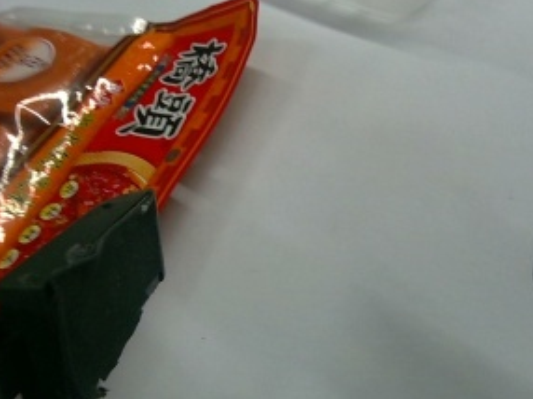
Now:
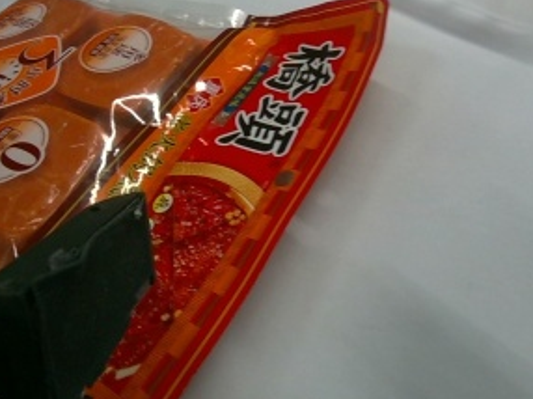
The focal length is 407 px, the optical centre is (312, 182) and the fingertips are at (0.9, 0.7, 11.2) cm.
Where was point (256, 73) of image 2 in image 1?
[153, 72]
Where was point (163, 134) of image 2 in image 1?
[69, 131]
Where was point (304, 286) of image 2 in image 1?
[198, 245]
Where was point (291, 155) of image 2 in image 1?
[180, 136]
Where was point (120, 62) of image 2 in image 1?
[24, 71]
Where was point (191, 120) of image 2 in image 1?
[94, 117]
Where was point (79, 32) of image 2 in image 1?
out of view
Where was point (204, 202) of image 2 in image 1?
[104, 183]
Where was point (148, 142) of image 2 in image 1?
[54, 139]
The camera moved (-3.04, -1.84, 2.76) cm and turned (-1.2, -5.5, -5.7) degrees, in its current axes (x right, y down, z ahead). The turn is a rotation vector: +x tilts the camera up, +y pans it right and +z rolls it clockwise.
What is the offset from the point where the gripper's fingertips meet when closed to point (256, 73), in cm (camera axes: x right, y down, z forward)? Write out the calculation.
Same point in image 1: (153, 72)
Lens distortion: small
Without the rotation = (153, 72) rotated by (1.2, 5.5, 5.7) degrees = (207, 53)
Parallax in x = 207 - 256 = -49 px
Pixels from centre = 207 - 312 = -105 px
Depth = (focal length * move right - pixels from centre * move ahead) / parallax = (407 * (-3.04) - (-105) * 2.76) / (-49) = (-1237.28 - (-289.8)) / (-49) = -947.48 / (-49) = 19.3 cm
Right of the camera = (x - centre x) * depth / focal length = (256 - 312) * 19.3 / 407 = -2.7 cm
Down from the camera = (y - centre y) * depth / focal length = (73 - 182) * 19.3 / 407 = -5.2 cm
Offset = (right, down, depth) - fingertips = (-2.7, -5.2, 19.3) - (0.9, 0.7, 11.2) = (-3.6, -5.9, 8.1) cm
Between the fingers? no
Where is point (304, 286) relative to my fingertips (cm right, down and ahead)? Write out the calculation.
Same point in image 1: (198, 245)
Lens distortion: small
Without the rotation = (198, 245) rotated by (1.2, 5.5, 5.7) degrees = (234, 226)
Parallax in x = 234 - 304 = -70 px
Pixels from centre = 234 - 312 = -78 px
Depth = (focal length * move right - pixels from centre * move ahead) / parallax = (407 * (-3.04) - (-78) * 2.76) / (-70) = (-1237.28 - (-215.28)) / (-70) = -1022 / (-70) = 14.6 cm
Right of the camera = (x - centre x) * depth / focal length = (304 - 312) * 14.6 / 407 = -0.3 cm
Down from the camera = (y - centre y) * depth / focal length = (286 - 182) * 14.6 / 407 = 3.7 cm
Offset = (right, down, depth) - fingertips = (-0.3, 3.7, 14.6) - (0.9, 0.7, 11.2) = (-1.2, 3.0, 3.4) cm
Between the fingers? no
